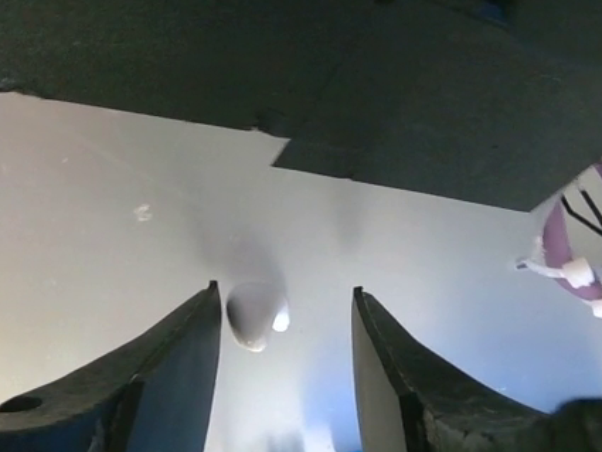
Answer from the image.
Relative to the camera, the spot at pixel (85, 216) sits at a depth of 12 centimetres.
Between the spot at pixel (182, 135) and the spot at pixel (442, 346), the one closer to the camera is the spot at pixel (182, 135).
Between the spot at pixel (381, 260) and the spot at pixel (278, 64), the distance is 8 centimetres.
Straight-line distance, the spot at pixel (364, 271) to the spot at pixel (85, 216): 8 centimetres.
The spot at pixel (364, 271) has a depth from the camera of 16 centimetres.
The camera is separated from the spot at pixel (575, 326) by 22 centimetres.
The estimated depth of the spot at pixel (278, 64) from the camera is 9 centimetres.
